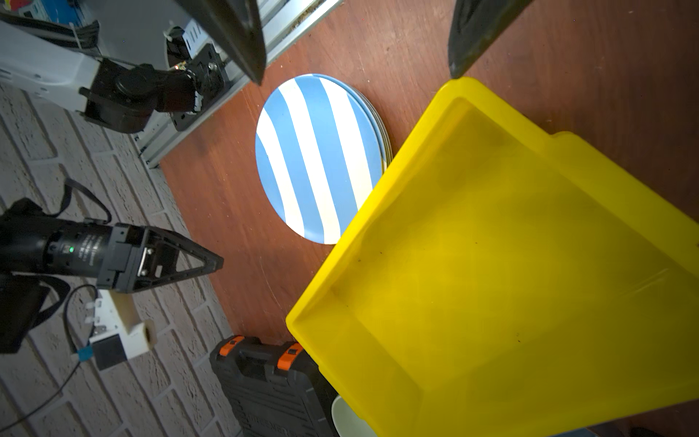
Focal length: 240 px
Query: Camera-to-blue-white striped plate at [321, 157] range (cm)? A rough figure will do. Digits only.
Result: 35
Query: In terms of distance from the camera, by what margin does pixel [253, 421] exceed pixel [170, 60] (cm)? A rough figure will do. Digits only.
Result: 16
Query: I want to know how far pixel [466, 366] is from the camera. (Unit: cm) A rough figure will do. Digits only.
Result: 34
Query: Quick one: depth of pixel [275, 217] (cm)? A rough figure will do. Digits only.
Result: 46
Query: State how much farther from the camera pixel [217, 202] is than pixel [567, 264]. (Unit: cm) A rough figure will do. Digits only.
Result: 30
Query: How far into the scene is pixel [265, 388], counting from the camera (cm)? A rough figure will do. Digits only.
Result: 50
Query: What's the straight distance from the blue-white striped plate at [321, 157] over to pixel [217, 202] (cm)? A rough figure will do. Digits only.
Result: 32
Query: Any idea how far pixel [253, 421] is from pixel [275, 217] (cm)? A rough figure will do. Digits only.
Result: 49
